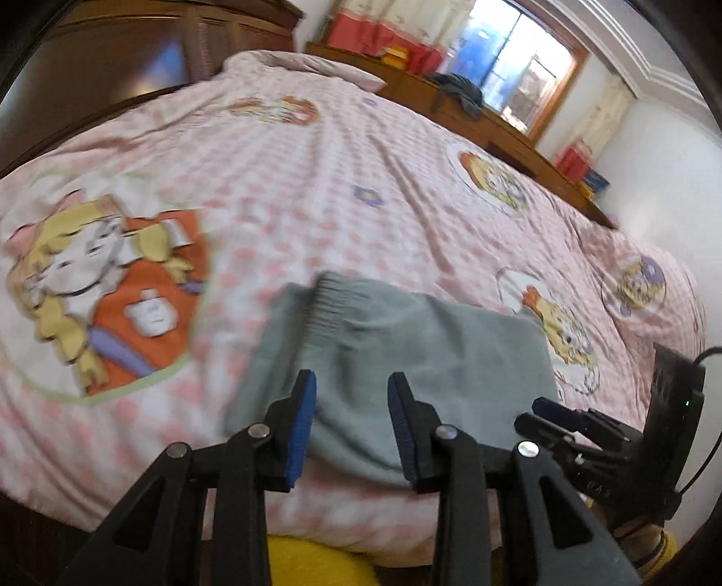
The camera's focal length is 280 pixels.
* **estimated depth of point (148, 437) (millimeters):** 129
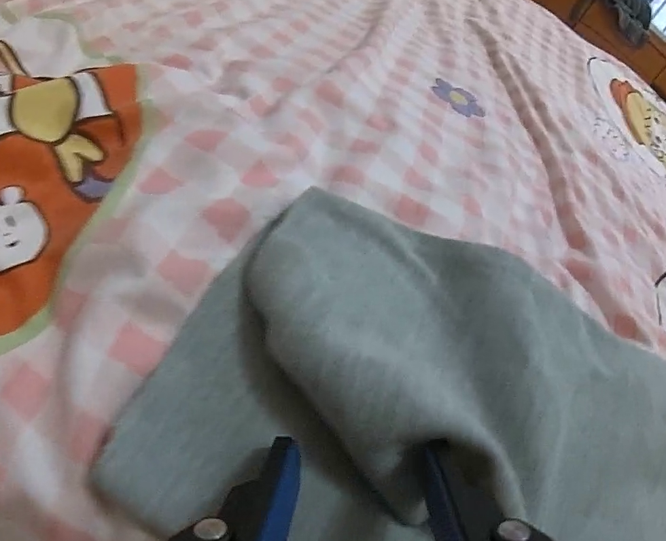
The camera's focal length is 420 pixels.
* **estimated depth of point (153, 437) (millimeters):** 107
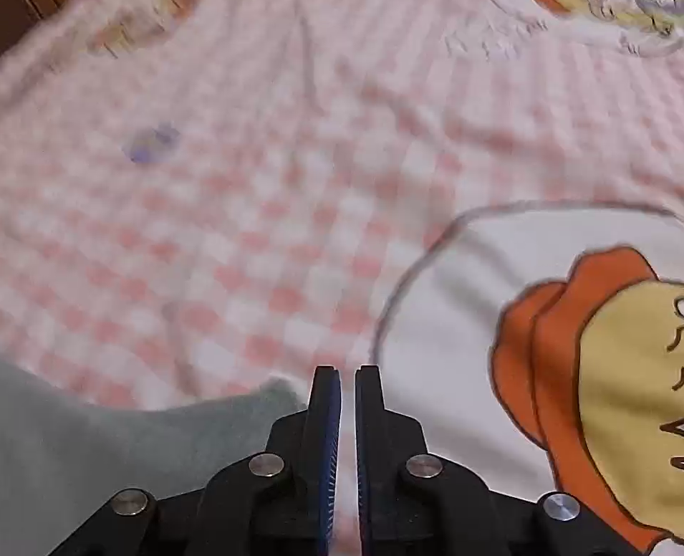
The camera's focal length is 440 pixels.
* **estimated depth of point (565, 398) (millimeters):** 188
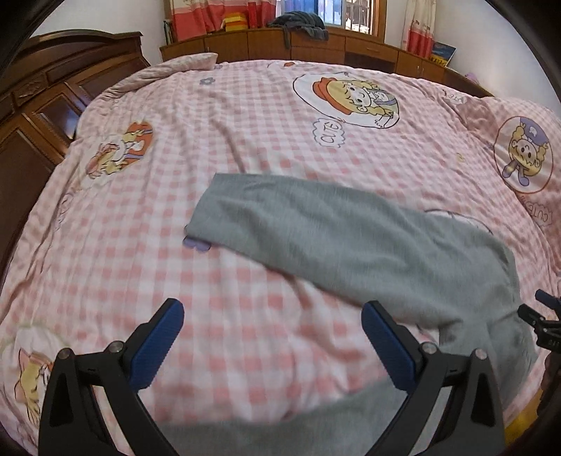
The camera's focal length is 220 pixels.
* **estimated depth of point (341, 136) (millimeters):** 437
